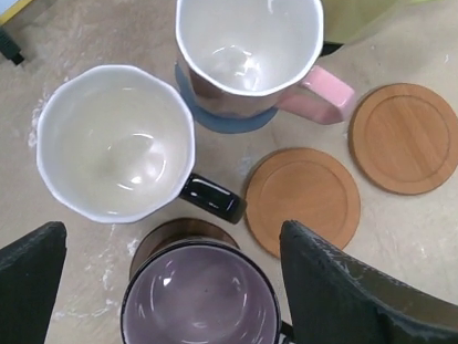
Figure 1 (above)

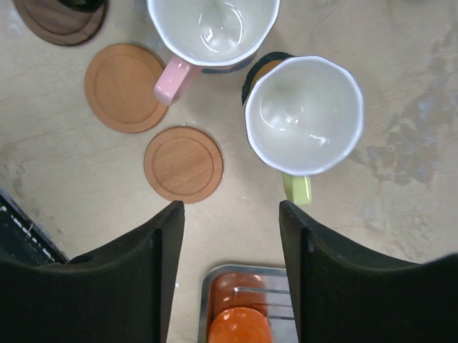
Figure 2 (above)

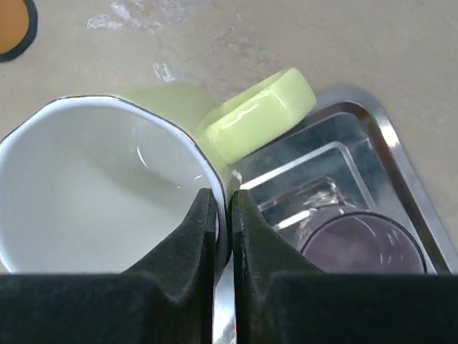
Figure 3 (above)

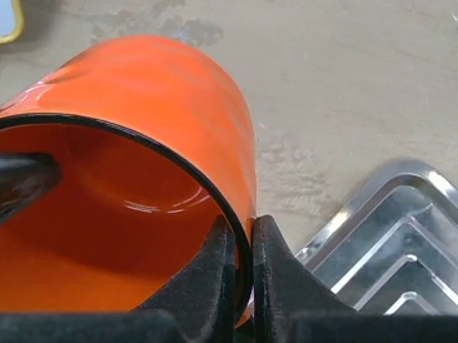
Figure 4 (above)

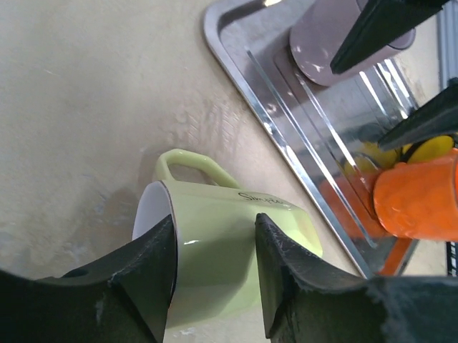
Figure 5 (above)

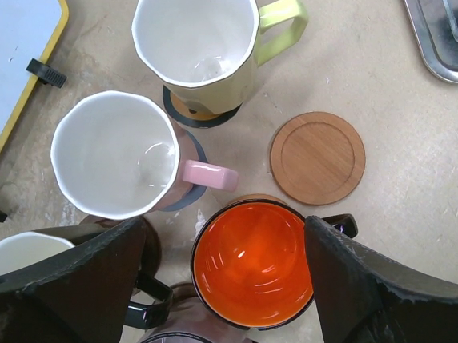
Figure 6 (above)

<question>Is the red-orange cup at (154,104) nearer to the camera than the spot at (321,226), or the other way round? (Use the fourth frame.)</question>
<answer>the red-orange cup at (154,104)</answer>
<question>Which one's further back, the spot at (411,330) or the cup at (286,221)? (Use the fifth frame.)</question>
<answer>the cup at (286,221)</answer>
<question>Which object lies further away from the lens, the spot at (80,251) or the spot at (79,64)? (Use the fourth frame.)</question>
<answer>the spot at (80,251)</answer>
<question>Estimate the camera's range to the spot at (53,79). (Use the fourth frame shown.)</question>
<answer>~14.0 cm</answer>
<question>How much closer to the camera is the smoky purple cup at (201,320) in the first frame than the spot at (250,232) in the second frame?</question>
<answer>7.2 cm</answer>
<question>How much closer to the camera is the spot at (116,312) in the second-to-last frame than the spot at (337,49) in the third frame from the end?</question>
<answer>38.6 cm</answer>
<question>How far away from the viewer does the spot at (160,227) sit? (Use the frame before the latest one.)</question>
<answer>~12.0 cm</answer>
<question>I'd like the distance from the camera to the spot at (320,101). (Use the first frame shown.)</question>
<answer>~26.5 cm</answer>
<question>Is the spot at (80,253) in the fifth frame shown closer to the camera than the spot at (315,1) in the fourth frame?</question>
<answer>yep</answer>
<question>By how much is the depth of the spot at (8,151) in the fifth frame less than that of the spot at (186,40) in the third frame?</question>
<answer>21.5 cm</answer>
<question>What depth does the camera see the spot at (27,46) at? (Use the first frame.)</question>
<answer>~33.6 cm</answer>
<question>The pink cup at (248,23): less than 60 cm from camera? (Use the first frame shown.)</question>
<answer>yep</answer>
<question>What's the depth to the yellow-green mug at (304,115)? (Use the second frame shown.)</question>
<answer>~27.6 cm</answer>
